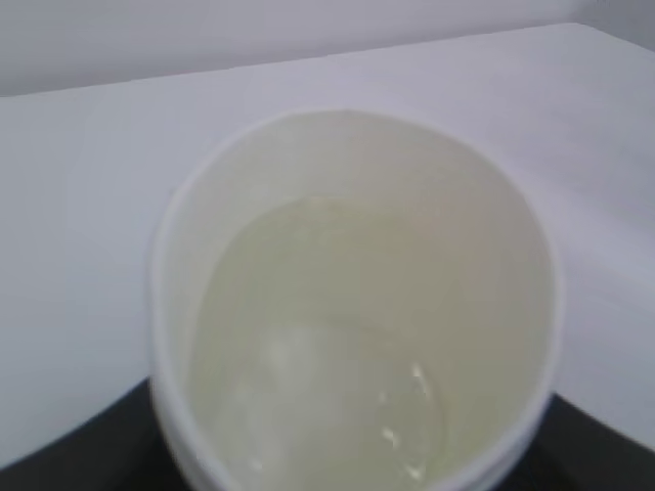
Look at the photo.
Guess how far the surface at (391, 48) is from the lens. 52.4 cm
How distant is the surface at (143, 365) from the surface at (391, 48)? 43.3 cm
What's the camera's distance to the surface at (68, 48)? 33.7 cm
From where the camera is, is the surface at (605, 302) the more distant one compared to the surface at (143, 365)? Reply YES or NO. YES
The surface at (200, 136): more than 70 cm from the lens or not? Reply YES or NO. NO
